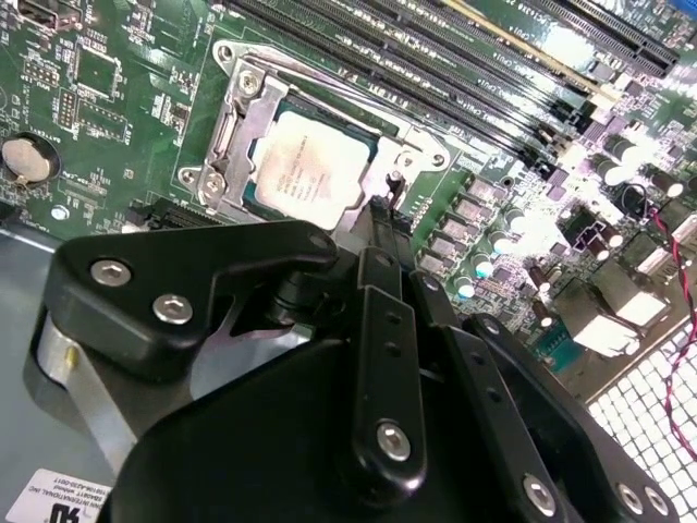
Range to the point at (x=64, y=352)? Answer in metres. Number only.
0.072

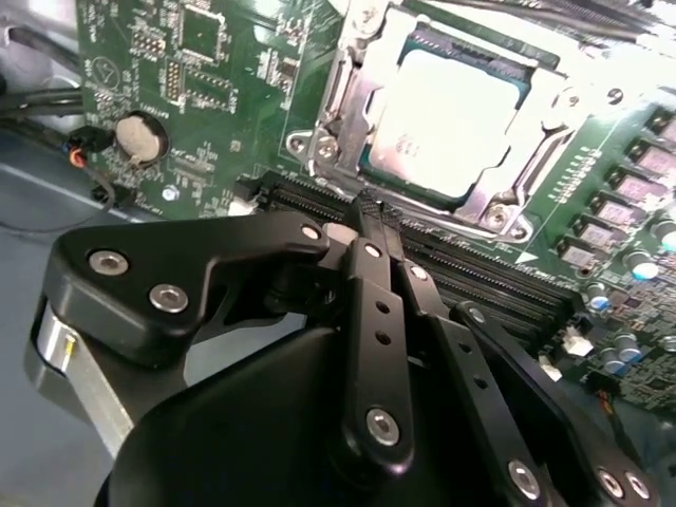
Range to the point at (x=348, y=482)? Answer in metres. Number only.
0.060

